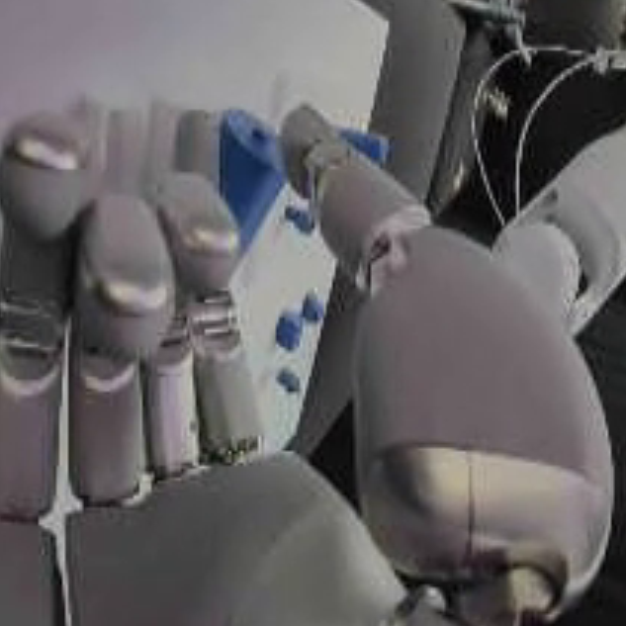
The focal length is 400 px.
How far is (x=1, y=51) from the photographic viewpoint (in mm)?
83

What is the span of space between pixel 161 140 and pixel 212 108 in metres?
0.031

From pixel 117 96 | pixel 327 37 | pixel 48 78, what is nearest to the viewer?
pixel 48 78

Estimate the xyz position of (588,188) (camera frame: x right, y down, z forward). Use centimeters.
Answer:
(27.2, -8.5, 33.2)

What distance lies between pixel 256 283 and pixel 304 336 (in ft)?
0.448

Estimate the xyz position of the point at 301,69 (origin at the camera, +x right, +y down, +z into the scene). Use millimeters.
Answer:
(-6, -116, 220)

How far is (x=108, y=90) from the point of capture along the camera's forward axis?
121 mm

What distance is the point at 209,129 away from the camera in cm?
17.3

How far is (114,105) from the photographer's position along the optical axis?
12.6cm

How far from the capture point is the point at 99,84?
11.7cm

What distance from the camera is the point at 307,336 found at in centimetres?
40.2

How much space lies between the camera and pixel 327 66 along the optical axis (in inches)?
9.71

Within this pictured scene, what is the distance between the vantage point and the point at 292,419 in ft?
1.496

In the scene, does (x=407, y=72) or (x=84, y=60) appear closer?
(x=84, y=60)

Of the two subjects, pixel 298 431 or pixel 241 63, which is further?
pixel 298 431

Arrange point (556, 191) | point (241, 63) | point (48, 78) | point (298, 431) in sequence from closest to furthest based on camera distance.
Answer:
point (48, 78) → point (241, 63) → point (556, 191) → point (298, 431)

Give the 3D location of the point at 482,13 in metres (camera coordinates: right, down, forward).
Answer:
(0.540, -0.706, 1.018)

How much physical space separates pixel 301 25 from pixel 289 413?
0.320 metres

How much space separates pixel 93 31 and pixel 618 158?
0.450m

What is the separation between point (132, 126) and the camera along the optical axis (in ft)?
0.447

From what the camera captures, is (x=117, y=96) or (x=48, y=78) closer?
(x=48, y=78)

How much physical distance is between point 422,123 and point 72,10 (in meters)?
0.508
